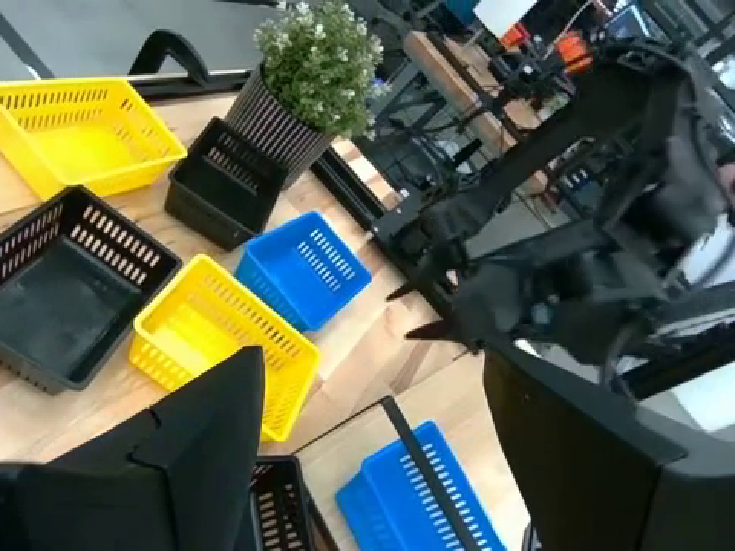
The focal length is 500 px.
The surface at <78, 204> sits sixteen inches from the camera.
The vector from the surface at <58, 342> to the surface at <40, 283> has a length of two inches.
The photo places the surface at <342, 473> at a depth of seventeen inches.
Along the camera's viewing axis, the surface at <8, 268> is fourteen inches out.
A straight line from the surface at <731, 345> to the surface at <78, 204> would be thirty-one inches long.
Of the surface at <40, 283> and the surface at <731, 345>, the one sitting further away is the surface at <731, 345>.
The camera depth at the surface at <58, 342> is fifteen inches.
